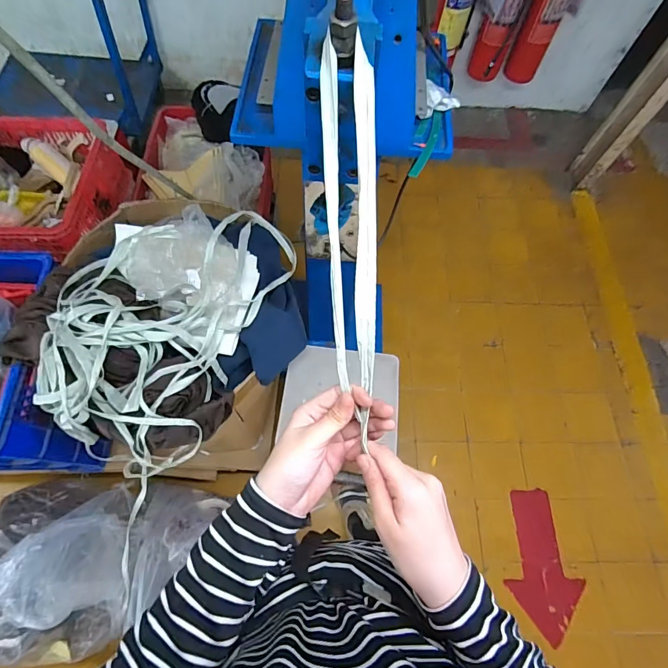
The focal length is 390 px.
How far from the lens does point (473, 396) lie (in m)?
1.474

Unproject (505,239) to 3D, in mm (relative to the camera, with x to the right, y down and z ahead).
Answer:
(766, -422, 1752)

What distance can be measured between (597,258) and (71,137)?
1938 mm

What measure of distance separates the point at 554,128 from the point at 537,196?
0.456 m

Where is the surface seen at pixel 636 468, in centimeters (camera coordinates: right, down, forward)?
(109.3, 48.7, 141.8)

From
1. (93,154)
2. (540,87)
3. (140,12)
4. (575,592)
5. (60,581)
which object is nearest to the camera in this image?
(60,581)

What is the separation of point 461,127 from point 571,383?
140.6 cm

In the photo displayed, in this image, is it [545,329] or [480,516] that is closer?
[480,516]

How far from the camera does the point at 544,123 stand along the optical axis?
2025 mm

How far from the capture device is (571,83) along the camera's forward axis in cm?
186.0

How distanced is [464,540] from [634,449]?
736 millimetres

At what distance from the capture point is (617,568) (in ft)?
4.179

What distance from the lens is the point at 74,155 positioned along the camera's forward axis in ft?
3.549

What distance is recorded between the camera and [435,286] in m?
1.616

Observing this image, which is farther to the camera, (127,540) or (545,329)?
(545,329)

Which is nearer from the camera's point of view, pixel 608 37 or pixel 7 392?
pixel 7 392

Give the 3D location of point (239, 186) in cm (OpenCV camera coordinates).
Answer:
(-29.2, -45.3, 120.4)

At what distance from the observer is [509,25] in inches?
61.42

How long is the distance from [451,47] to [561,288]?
109.8 centimetres

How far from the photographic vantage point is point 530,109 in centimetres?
199.6

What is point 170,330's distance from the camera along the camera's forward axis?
0.772 m

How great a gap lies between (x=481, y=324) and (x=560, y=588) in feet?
3.027

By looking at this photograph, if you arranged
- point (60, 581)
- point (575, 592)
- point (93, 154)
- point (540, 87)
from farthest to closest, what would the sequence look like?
1. point (540, 87)
2. point (575, 592)
3. point (93, 154)
4. point (60, 581)
